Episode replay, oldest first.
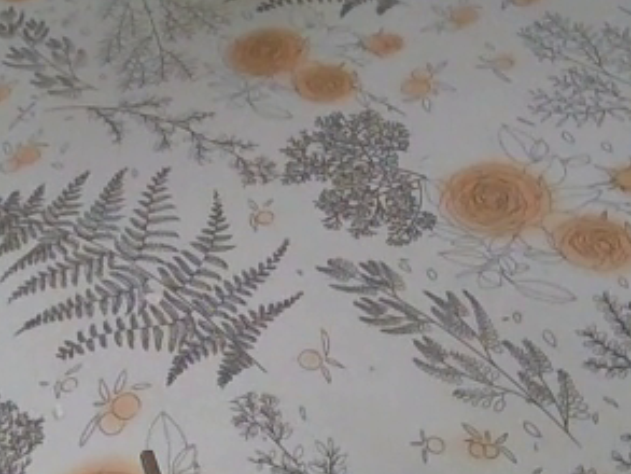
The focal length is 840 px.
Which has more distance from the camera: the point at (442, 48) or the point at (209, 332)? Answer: The point at (442, 48)
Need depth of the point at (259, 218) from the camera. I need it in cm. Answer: About 34.7cm
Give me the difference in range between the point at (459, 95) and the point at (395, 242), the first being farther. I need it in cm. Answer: About 5.7cm
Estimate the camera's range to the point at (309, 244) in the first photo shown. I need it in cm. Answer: About 33.5cm
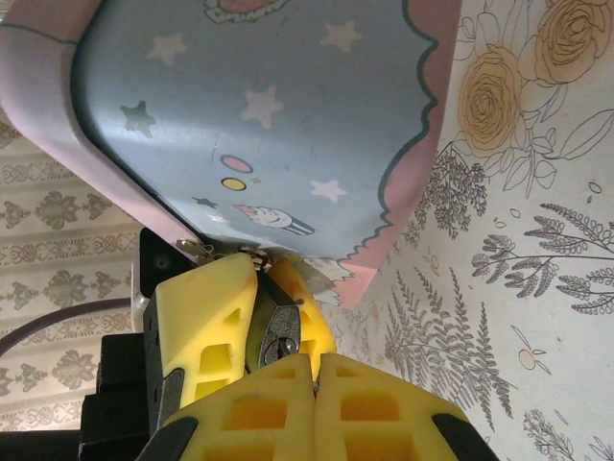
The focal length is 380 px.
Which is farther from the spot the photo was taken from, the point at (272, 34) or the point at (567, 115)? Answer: The point at (567, 115)
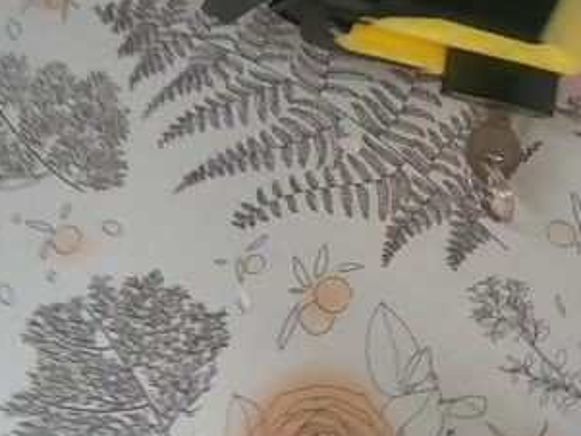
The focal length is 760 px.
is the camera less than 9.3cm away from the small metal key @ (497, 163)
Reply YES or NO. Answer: NO
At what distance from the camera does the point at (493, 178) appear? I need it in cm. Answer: About 21.7cm
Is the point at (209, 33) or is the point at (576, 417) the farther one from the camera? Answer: The point at (209, 33)
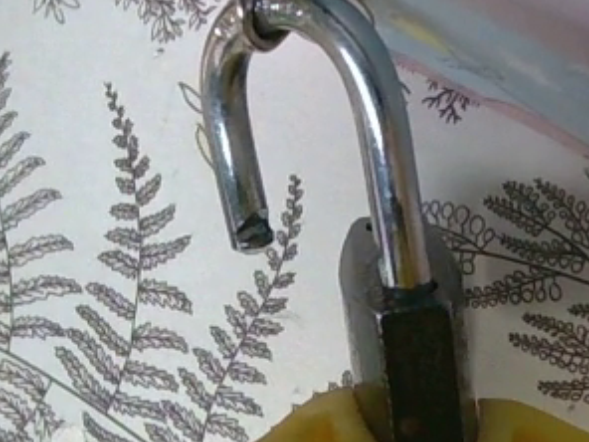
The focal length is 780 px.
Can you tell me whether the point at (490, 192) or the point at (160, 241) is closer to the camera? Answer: The point at (490, 192)
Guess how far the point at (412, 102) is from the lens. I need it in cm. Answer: About 11.5cm
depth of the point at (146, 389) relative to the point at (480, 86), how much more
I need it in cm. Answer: About 3.1cm
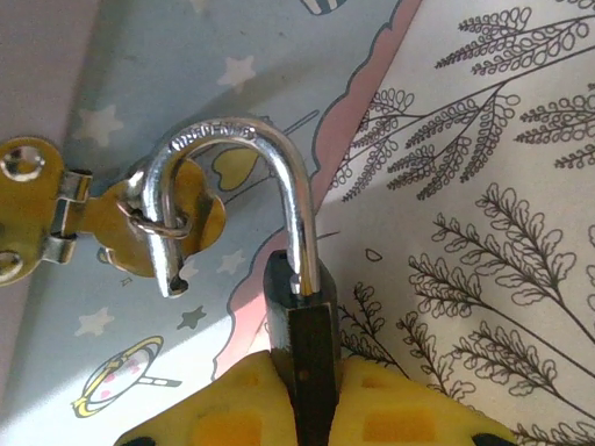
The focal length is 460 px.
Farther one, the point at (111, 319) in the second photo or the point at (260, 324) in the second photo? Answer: The point at (111, 319) in the second photo
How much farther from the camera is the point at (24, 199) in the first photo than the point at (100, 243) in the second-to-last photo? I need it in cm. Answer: 22.5cm
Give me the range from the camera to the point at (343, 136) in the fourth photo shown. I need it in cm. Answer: About 12.0cm
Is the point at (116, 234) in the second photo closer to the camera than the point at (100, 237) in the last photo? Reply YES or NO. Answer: NO
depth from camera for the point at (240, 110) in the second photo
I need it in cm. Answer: About 6.0cm
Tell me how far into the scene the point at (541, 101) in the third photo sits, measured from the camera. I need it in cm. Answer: About 18.9cm
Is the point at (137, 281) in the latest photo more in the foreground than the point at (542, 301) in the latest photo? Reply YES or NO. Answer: NO
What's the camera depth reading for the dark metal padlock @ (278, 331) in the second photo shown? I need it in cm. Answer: About 11.2cm
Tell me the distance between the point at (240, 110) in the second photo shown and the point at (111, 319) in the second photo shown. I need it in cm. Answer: About 71.8cm
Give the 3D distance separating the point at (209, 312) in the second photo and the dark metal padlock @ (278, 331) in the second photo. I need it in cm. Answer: About 2.2cm
